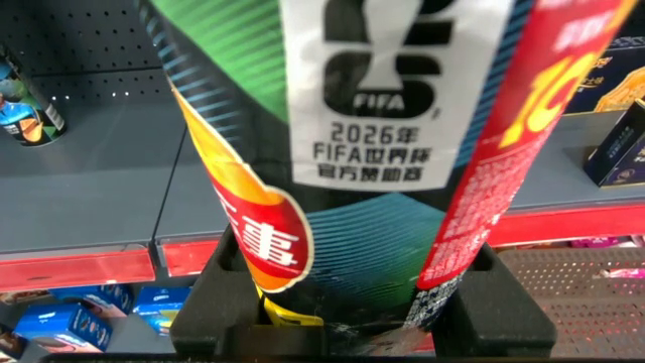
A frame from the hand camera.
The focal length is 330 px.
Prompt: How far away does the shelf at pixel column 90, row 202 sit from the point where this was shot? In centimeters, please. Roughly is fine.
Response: 39 cm

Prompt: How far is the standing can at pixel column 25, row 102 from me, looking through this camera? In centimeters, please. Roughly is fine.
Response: 44 cm

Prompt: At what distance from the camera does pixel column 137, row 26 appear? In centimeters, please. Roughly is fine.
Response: 44 cm

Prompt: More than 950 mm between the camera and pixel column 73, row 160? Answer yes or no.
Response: no

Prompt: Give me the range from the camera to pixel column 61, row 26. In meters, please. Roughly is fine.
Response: 0.44 m

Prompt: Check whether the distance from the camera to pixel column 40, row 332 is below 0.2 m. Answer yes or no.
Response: no

